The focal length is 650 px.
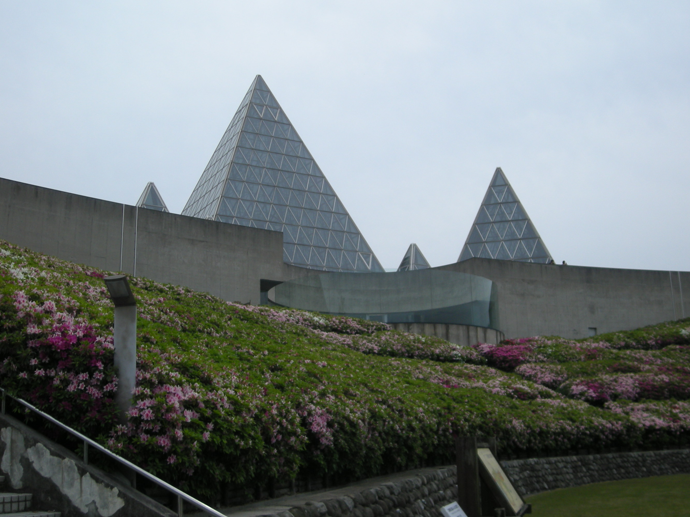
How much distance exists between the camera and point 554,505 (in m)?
9.38

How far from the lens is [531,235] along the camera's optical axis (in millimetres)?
32245

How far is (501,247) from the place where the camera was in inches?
1272

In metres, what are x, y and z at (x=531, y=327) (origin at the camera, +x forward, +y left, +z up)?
(26.53, -7.56, -2.78)

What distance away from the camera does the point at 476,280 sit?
2143 centimetres

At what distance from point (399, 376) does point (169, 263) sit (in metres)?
10.4

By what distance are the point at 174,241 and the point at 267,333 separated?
32.9 feet

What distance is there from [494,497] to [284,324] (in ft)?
27.0

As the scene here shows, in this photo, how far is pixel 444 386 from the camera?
502 inches

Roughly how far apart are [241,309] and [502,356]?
9276 mm

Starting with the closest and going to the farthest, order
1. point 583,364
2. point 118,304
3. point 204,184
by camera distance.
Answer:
point 118,304 < point 583,364 < point 204,184

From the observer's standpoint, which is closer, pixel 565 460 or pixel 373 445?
pixel 373 445

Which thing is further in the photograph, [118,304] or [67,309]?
[67,309]

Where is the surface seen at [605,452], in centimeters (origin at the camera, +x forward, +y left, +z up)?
(1344, -531, -396)

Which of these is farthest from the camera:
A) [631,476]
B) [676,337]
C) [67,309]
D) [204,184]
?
[204,184]

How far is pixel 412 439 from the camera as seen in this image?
8431mm

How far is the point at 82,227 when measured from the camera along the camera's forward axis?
1869 centimetres

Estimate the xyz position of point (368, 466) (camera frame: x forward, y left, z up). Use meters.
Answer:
(7.37, -0.27, -2.33)

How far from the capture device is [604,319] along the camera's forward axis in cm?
2764

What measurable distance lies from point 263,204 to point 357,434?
22607 mm

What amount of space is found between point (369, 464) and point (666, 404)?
11.1 m

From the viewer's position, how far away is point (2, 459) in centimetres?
504

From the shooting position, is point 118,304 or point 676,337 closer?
point 118,304
